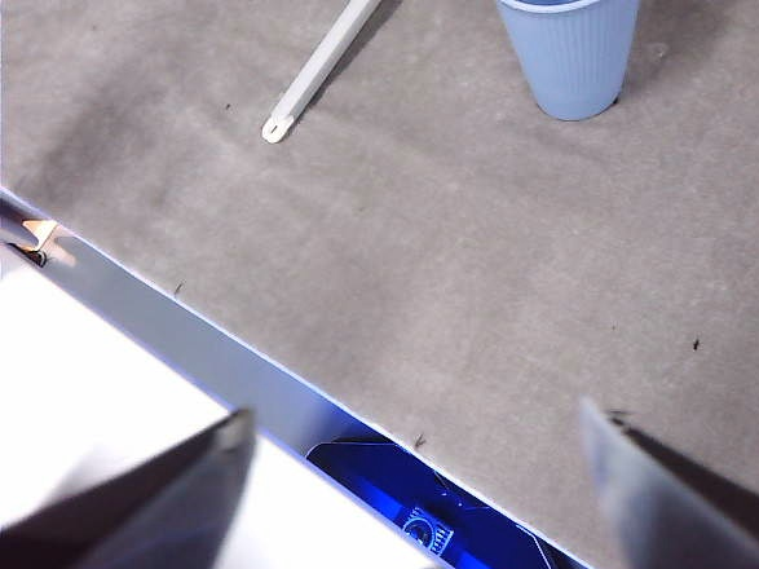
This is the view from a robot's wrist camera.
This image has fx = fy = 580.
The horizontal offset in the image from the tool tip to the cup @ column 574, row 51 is 8cm to the right.
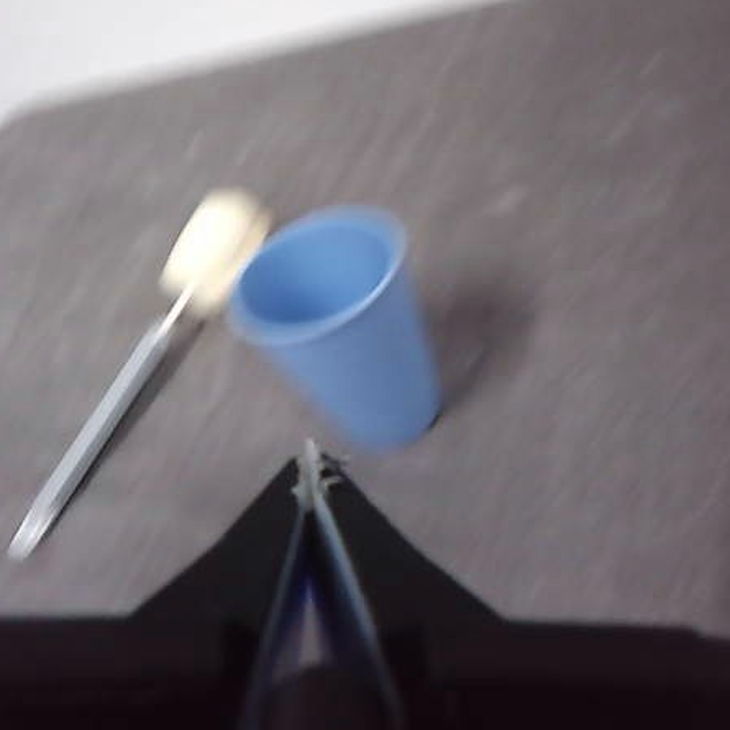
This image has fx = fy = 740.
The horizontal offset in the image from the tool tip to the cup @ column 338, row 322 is 1cm to the right.
